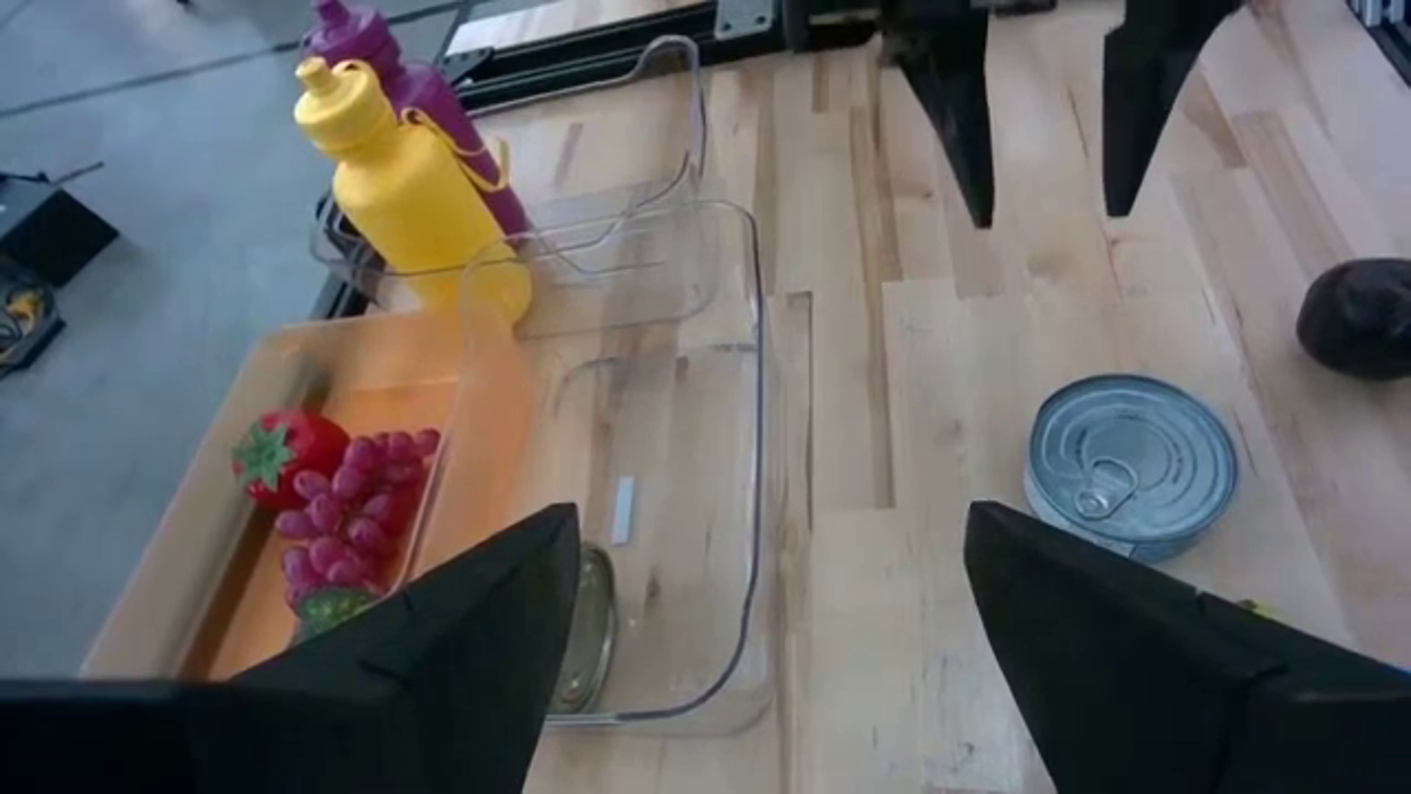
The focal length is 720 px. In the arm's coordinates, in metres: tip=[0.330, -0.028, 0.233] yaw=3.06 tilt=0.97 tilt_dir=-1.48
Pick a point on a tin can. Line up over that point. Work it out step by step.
Tin can: at (1134, 464)
Spot straight below the gripper: (880, 763)
Error right in the picture ≈ 0.130 m
Error up in the picture ≈ 0.114 m
Picture right, in the arm's axes = (cos(yaw), sin(yaw)) = (cos(3.06), sin(3.06)) = (-0.997, 0.082)
Picture up, in the arm's axes = (-sin(yaw), cos(yaw)) = (-0.082, -0.997)
Move = error right · picture right + error up · picture up = 0.130 · (-0.997, 0.082) + 0.114 · (-0.082, -0.997) = (-0.139, -0.103) m
Goal = tip + move = (0.330, -0.028) + (-0.139, -0.103) = (0.191, -0.131) m
Length of the move = √((-0.139)² + (-0.103)²) = 0.173 m
Lined up before moving (within 0.02 m)? 0.173 ≥ 0.02, so no
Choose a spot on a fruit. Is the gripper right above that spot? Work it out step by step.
Fruit: at (296, 442)
Spot straight below the gripper: (880, 763)
Error right in the picture ≈ -0.319 m
Error up in the picture ≈ 0.177 m
Picture right, in the arm's axes = (cos(yaw), sin(yaw)) = (cos(3.06), sin(3.06)) = (-0.997, 0.082)
Picture up, in the arm's axes = (-sin(yaw), cos(yaw)) = (-0.082, -0.997)
Move = error right · picture right + error up · picture up = -0.319 · (-0.997, 0.082) + 0.177 · (-0.082, -0.997) = (0.304, -0.203) m
Goal = tip + move = (0.330, -0.028) + (0.304, -0.203) = (0.634, -0.231) m
Length of the move = √(0.304² + (-0.203)²) = 0.366 m
Lined up (within 0.02 m)? 0.366 ≥ 0.02, so no
